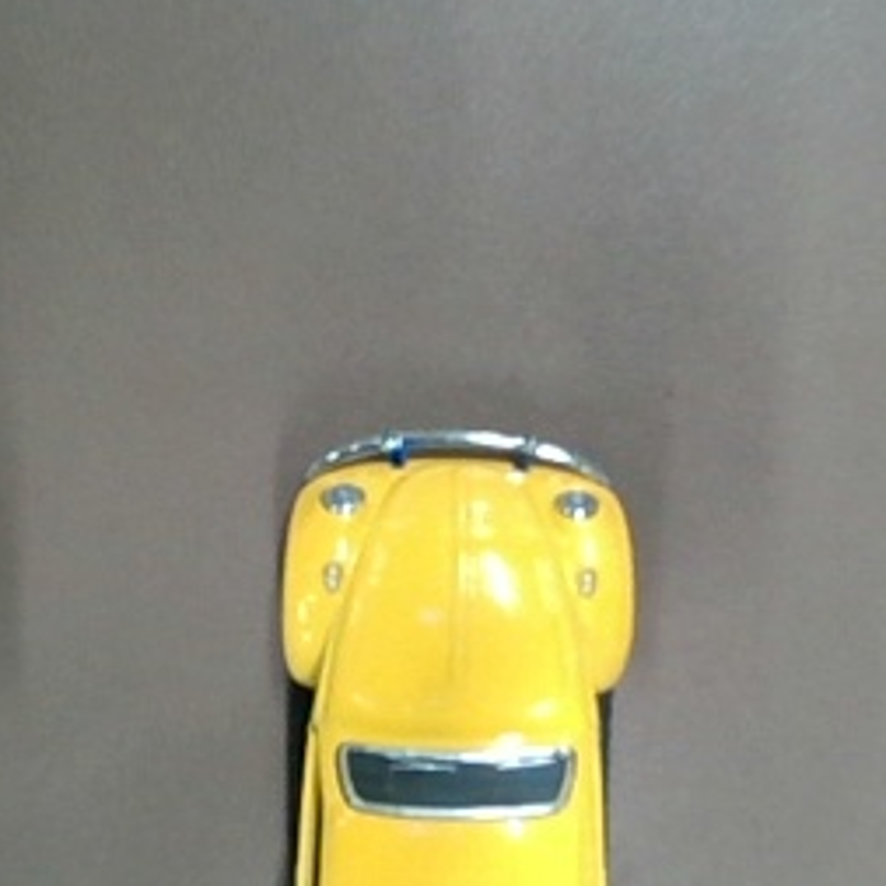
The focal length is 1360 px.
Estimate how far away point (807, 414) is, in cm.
19.3
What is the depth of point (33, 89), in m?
0.18
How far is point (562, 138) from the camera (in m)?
0.19
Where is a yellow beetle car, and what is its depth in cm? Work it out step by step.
Position in the image: (460, 576)
Opposite edges: (299, 822), (604, 822)
Size in pixels = 604 - 299 = 305 px
True size ≈ 3.7 cm
Distance from the camera = focal length · true size / size in pixels = 1360 · 3.7 / 305 = 16.5 cm
